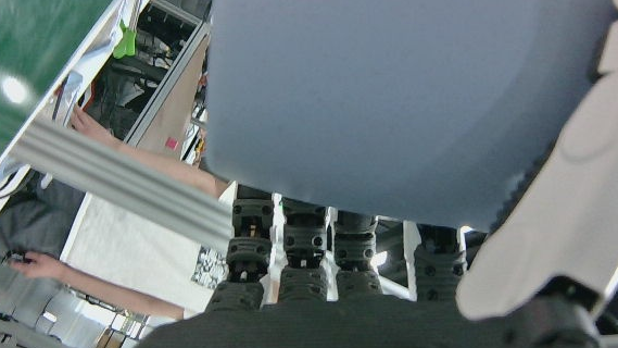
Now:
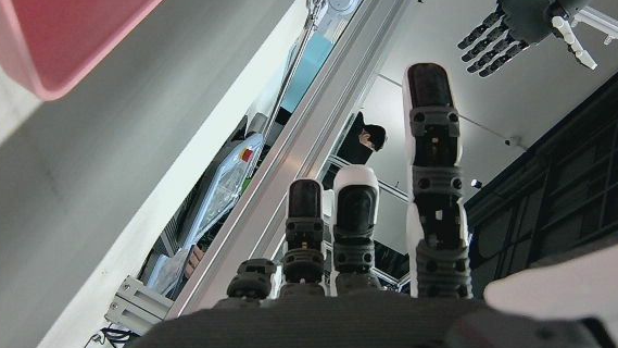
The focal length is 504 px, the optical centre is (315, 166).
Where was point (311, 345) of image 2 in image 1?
on the gripper
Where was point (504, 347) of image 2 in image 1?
on the gripper
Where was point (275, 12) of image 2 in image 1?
out of view
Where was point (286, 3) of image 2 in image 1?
out of view
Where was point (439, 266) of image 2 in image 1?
moved
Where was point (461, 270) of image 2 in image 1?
on the gripper
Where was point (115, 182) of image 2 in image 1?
out of view
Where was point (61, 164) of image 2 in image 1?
out of view
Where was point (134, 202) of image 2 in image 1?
out of view
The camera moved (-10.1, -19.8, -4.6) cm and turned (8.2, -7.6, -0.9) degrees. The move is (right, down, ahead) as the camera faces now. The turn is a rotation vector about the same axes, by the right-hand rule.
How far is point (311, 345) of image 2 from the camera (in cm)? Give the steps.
In image 1: it moves with the camera, so can't triangulate
Depth by eye: about 8.0 cm
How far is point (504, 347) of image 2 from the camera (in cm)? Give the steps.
In image 1: it moves with the camera, so can't triangulate
Depth by eye: about 7.0 cm
